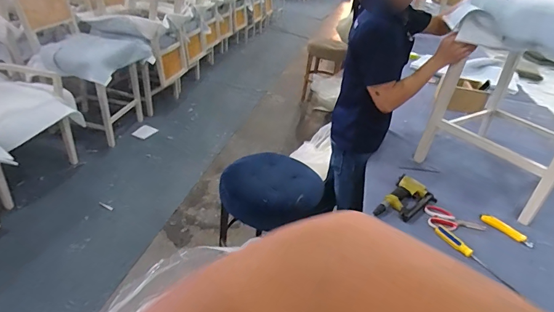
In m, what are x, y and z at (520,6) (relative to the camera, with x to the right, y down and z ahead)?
(0.748, -0.459, 1.097)

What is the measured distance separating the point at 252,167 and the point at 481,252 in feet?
3.117

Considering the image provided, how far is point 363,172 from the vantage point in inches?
56.65

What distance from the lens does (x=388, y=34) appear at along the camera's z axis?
4.133 feet

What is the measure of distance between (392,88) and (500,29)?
1.228 feet

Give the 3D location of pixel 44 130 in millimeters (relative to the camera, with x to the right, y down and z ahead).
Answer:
(-1338, -149, 2088)

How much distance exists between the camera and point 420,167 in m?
1.465

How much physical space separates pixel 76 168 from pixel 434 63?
2.415 meters

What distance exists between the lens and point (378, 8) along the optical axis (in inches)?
48.10

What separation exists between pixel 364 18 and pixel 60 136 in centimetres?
208.9

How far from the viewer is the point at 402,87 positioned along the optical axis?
4.238ft

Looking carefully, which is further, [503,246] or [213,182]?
[213,182]

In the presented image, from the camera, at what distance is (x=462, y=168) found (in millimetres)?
1481

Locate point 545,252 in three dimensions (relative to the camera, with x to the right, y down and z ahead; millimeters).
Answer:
(826, 298, 1095)

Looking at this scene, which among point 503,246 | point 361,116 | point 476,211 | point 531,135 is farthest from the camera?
point 531,135

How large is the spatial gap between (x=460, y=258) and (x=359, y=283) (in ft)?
3.355

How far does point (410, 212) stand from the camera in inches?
45.83

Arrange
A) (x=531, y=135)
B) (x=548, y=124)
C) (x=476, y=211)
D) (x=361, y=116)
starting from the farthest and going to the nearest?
(x=548, y=124), (x=531, y=135), (x=361, y=116), (x=476, y=211)

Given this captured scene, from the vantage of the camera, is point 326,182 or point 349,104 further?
point 326,182

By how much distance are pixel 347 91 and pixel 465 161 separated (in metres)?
0.595

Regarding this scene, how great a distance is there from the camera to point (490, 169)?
4.887ft

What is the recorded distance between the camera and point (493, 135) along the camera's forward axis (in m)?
1.739

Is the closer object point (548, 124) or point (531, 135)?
point (531, 135)
